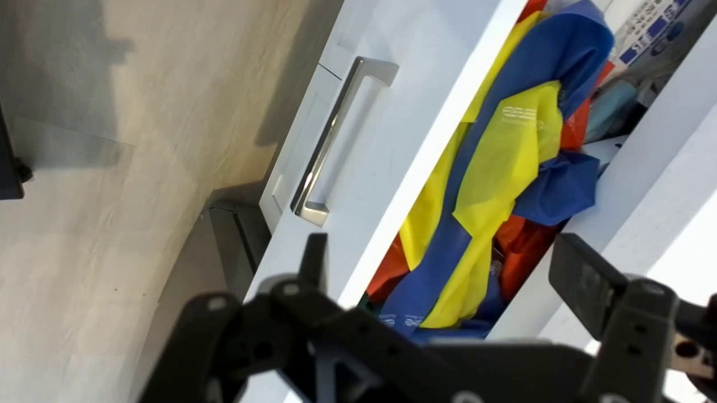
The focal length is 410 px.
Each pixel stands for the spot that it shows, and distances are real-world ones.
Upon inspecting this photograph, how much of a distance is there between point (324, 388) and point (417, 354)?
2.8 cm

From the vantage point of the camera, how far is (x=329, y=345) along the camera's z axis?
90mm

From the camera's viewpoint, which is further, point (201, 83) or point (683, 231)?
point (201, 83)

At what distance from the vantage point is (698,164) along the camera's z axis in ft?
1.03

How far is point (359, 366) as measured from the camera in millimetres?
83

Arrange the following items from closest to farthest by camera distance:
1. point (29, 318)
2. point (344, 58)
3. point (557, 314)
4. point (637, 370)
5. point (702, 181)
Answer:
point (637, 370), point (702, 181), point (557, 314), point (344, 58), point (29, 318)

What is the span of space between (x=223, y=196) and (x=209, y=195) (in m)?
0.04

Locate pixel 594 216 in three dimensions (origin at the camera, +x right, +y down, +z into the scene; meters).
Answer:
(0.211, 0.013, 0.369)

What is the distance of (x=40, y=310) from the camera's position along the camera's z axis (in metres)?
1.10

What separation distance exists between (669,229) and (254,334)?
1.113ft

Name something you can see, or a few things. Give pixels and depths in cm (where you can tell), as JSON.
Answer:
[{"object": "packets", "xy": [493, 162], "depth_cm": 27.5}, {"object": "handle", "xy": [331, 133]}]

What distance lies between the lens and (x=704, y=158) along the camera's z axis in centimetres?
31.1

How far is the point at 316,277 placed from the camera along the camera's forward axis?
0.413 ft

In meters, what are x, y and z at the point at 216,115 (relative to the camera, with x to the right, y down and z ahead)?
(-0.350, -0.214, 1.027)

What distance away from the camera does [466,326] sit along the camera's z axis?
0.43 metres

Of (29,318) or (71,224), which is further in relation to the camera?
(29,318)

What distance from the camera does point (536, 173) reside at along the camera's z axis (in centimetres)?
29.1

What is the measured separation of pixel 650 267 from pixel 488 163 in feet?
0.55
